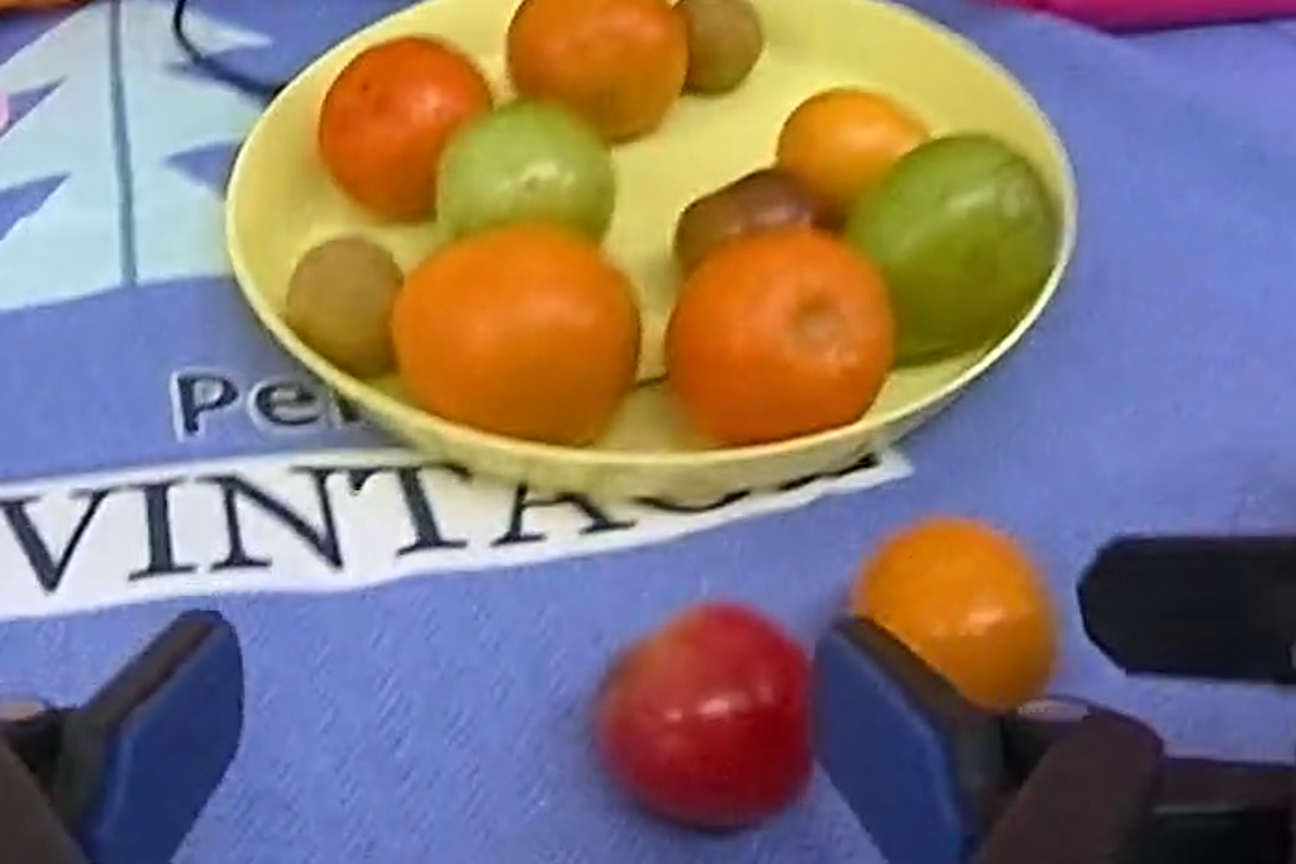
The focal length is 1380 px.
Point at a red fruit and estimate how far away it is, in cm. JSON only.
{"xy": [706, 709], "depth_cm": 17.9}
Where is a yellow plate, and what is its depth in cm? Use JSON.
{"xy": [828, 34], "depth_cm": 35.4}
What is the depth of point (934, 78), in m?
0.332
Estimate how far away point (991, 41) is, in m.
0.360
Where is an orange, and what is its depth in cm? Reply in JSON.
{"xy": [510, 326], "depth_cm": 23.7}
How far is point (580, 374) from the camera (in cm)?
23.9
